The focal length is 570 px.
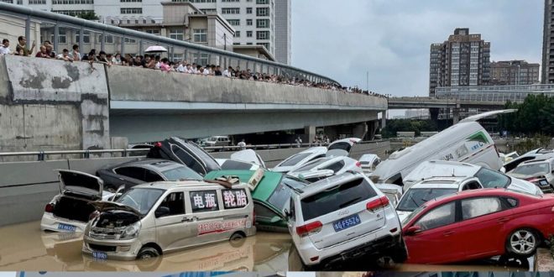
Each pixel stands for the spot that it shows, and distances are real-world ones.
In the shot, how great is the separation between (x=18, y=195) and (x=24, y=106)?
2.79 m

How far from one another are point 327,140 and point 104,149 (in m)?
30.1

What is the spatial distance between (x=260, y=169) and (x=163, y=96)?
9475 mm

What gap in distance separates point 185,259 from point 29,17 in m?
11.6

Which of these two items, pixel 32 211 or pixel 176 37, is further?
pixel 176 37

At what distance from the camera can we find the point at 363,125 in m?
72.2

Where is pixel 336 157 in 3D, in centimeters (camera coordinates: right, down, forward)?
(222, 71, 2139)

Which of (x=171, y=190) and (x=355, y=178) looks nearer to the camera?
(x=355, y=178)

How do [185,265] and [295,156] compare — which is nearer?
[185,265]

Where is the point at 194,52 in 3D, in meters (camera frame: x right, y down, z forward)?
(-4.37, -4.54, 30.17)

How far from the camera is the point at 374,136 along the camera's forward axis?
79438 mm

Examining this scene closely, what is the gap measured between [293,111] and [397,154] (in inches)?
631

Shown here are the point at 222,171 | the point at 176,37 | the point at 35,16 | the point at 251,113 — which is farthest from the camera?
the point at 176,37

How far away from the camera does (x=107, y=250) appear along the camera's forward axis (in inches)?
393

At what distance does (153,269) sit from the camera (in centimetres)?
952

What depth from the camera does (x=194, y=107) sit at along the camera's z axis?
24.5 metres

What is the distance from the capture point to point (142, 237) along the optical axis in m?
9.89

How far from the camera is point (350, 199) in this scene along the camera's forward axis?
345 inches

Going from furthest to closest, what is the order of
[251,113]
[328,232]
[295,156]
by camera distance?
[251,113] → [295,156] → [328,232]

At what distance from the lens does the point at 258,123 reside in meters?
32.9

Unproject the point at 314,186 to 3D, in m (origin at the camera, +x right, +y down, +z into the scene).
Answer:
(0.61, 0.78, 9.27)

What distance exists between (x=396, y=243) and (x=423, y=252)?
94 cm

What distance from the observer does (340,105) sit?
4581 cm
